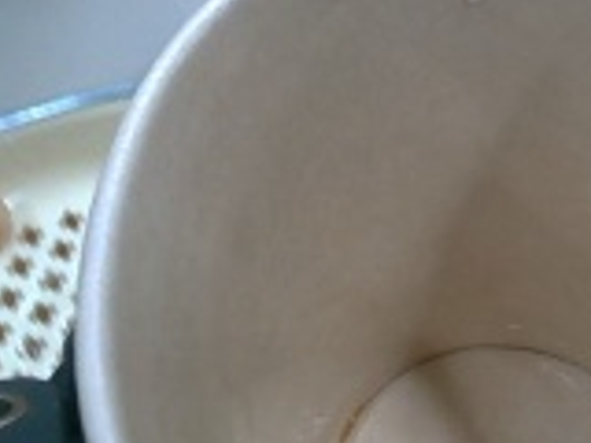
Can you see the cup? yes
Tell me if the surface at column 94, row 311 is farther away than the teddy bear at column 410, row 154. teddy bear not visible
